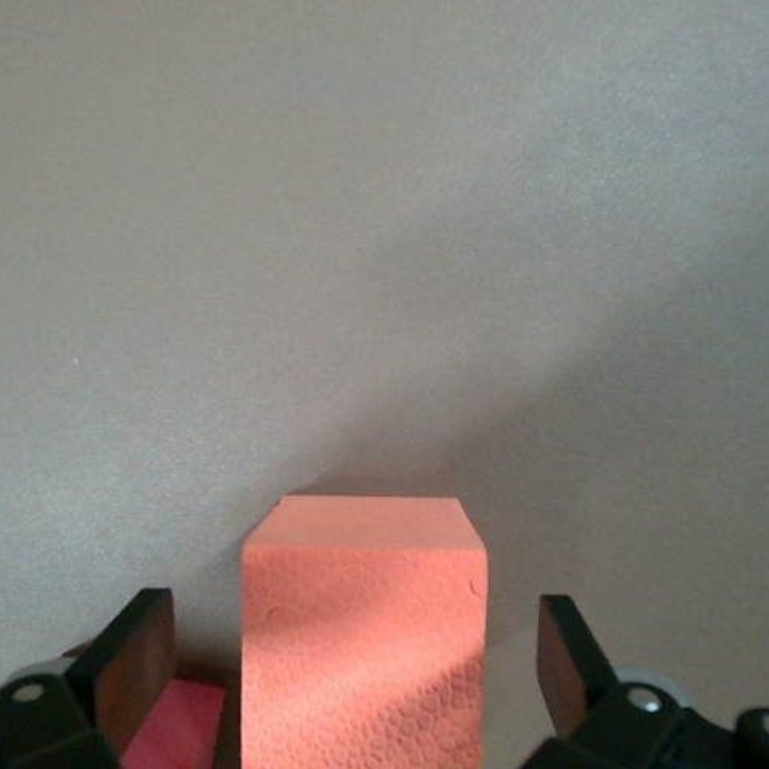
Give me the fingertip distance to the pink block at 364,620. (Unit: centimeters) 1.6 cm.
